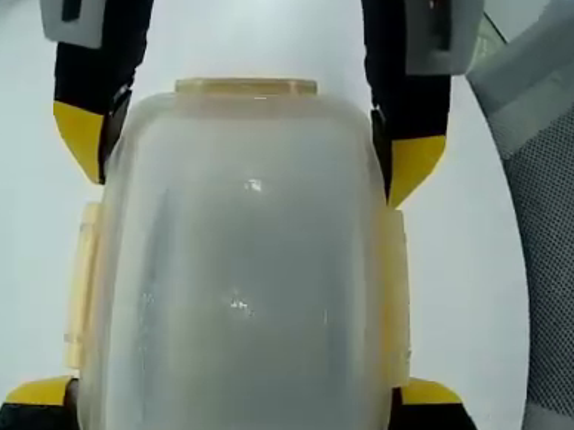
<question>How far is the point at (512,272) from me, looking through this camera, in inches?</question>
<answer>7.4 in.</answer>
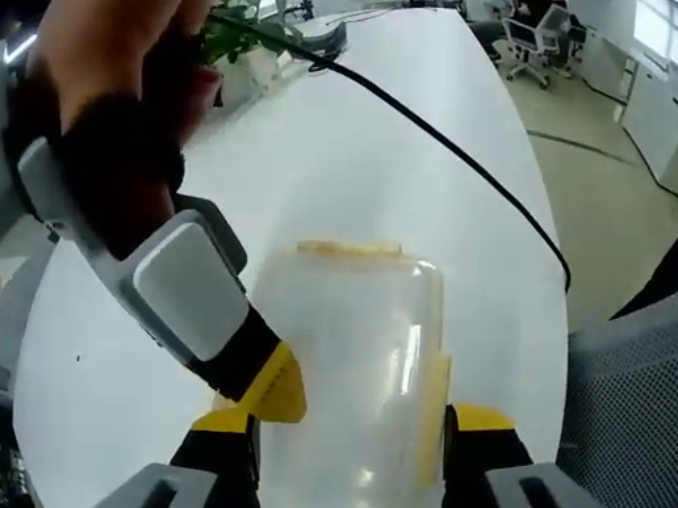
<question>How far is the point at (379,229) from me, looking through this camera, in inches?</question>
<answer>10.1 in.</answer>
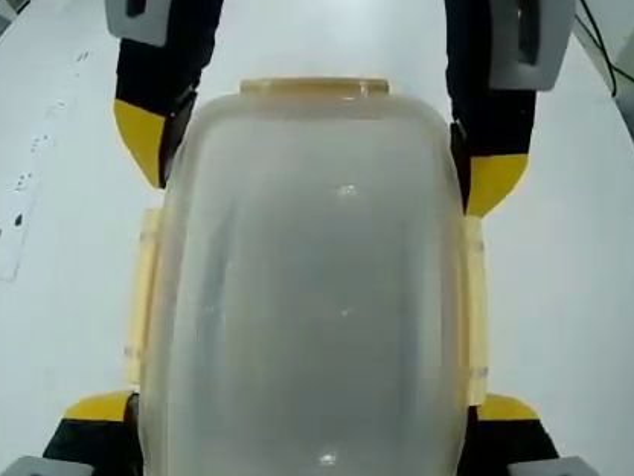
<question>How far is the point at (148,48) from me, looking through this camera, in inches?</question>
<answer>2.9 in.</answer>
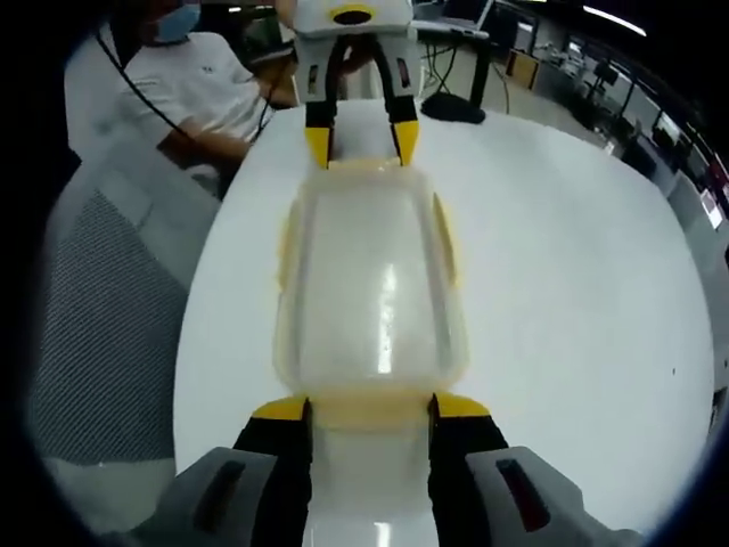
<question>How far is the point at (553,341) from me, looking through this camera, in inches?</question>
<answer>5.8 in.</answer>
